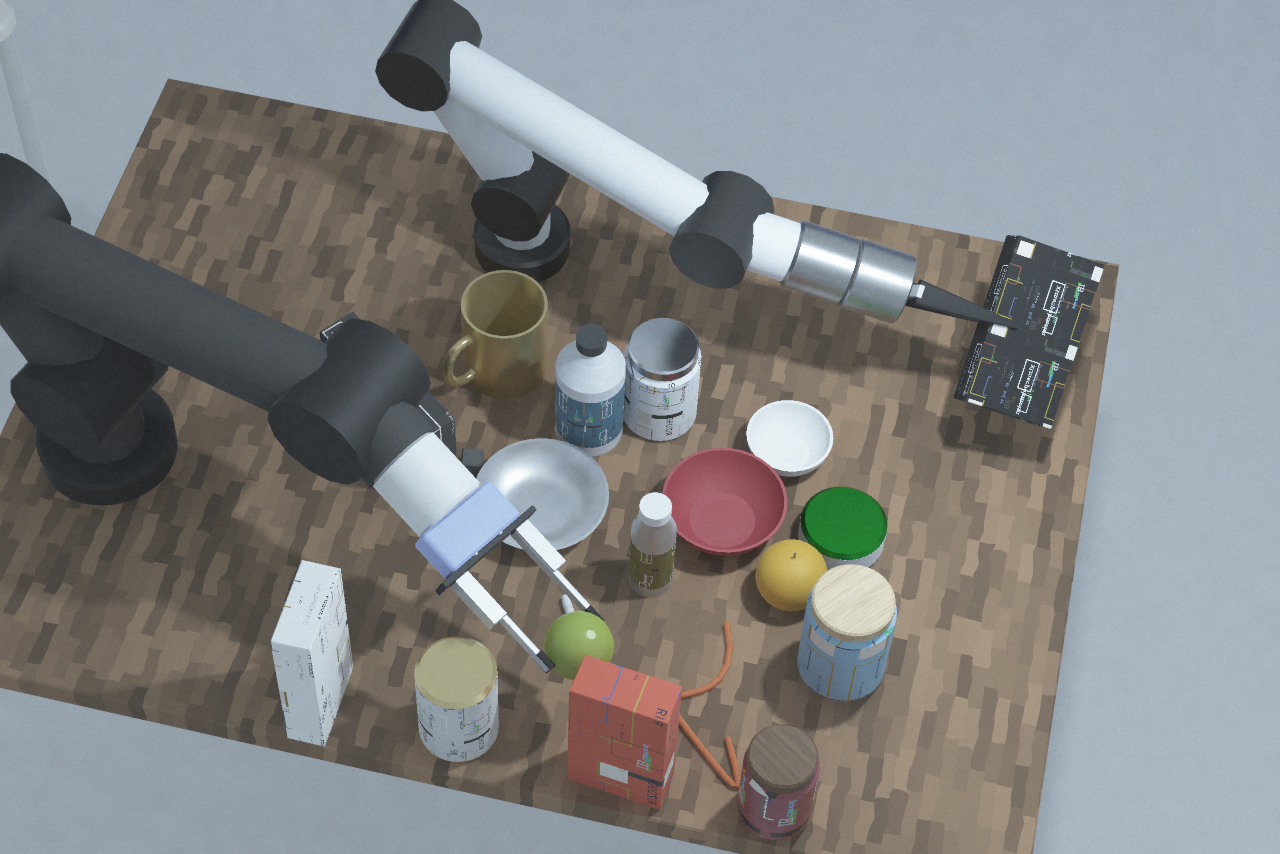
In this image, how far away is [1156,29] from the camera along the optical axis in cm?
412.5

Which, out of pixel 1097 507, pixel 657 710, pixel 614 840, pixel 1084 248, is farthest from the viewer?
pixel 1084 248

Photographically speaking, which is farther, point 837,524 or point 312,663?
point 837,524

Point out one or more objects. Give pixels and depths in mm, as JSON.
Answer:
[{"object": "can", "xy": [844, 526], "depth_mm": 2352}]

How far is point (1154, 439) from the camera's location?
362.9 centimetres

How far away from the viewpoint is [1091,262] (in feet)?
7.767

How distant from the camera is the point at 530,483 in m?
2.406

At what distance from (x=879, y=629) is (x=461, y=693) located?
0.380m

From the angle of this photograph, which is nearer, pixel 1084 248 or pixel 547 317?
pixel 547 317

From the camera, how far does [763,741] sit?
213.4 cm

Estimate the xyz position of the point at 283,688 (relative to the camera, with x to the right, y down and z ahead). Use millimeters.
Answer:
(-318, 233, 2159)

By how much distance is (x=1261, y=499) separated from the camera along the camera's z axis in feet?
11.722

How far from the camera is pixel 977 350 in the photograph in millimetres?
2365

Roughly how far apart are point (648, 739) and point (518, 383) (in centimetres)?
48.5

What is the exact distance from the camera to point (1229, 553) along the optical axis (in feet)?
11.536

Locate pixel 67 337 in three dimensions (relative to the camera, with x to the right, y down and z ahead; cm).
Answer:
(-53.1, -8.3, 224.4)

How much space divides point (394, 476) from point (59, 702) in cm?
132.5

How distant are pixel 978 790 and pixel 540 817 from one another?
1116mm
